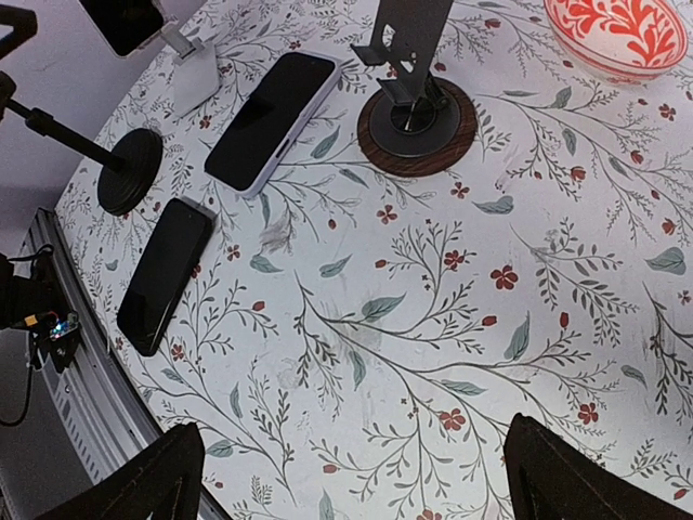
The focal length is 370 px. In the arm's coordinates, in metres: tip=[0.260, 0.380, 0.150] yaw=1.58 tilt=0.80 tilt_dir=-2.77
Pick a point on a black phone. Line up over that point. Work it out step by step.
Black phone: at (179, 238)
Going straight down, the gripper lands at: (428, 398)
Offset right in the picture: about -0.212 m
Offset up in the picture: about 0.135 m
Picture right, in the arm's axes = (cos(yaw), sin(yaw)) = (cos(1.58), sin(1.58)) = (-0.009, 1.000)
Picture up, in the arm's axes = (-sin(yaw), cos(yaw)) = (-1.000, -0.009)
Move = offset right * picture right + offset up * picture up = -0.212 * (-0.009, 1.000) + 0.135 * (-1.000, -0.009) = (-0.133, -0.213) m
Target = tip + move = (0.260, 0.380) + (-0.133, -0.213) = (0.127, 0.167) m
Distance to move = sqrt((-0.133)^2 + (-0.213)^2) = 0.251 m
Lined up already (within 0.02 m)? 0.251 >= 0.02, so no
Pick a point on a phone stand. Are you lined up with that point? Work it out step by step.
Phone stand: at (417, 125)
Going straight down, the gripper lands at: (428, 398)
Offset right in the picture: about 0.011 m, ignoring height (the point only appears left of the landing spot because of the viewpoint)
Offset up in the picture: about 0.189 m
Picture right, in the arm's axes = (cos(yaw), sin(yaw)) = (cos(1.58), sin(1.58)) = (-0.009, 1.000)
Picture up, in the arm's axes = (-sin(yaw), cos(yaw)) = (-1.000, -0.009)
Move = offset right * picture right + offset up * picture up = 0.011 * (-0.009, 1.000) + 0.189 * (-1.000, -0.009) = (-0.189, 0.009) m
Target = tip + move = (0.260, 0.380) + (-0.189, 0.009) = (0.071, 0.389) m
Distance to move = sqrt((-0.189)^2 + 0.009^2) = 0.189 m
Lined up (within 0.02 m)? 0.189 >= 0.02, so no
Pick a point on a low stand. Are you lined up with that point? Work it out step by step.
Low stand: at (131, 167)
Going straight down, the gripper lands at: (428, 398)
Offset right in the picture: about -0.307 m
Offset up in the picture: about 0.235 m
Picture right, in the arm's axes = (cos(yaw), sin(yaw)) = (cos(1.58), sin(1.58)) = (-0.009, 1.000)
Picture up, in the arm's axes = (-sin(yaw), cos(yaw)) = (-1.000, -0.009)
Move = offset right * picture right + offset up * picture up = -0.307 * (-0.009, 1.000) + 0.235 * (-1.000, -0.009) = (-0.232, -0.309) m
Target = tip + move = (0.260, 0.380) + (-0.232, -0.309) = (0.028, 0.071) m
Distance to move = sqrt((-0.232)^2 + (-0.309)^2) = 0.386 m
Lined up (within 0.02 m)? 0.386 >= 0.02, so no
